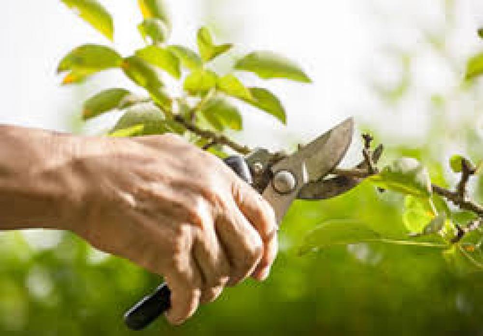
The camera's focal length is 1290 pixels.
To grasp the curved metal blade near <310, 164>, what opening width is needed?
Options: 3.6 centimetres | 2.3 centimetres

2.3 centimetres

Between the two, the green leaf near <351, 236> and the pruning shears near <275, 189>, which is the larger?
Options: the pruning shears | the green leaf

the pruning shears

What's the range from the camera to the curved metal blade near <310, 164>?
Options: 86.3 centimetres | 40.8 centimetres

86.3 centimetres

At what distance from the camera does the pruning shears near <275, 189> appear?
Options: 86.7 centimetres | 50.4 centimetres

86.7 centimetres

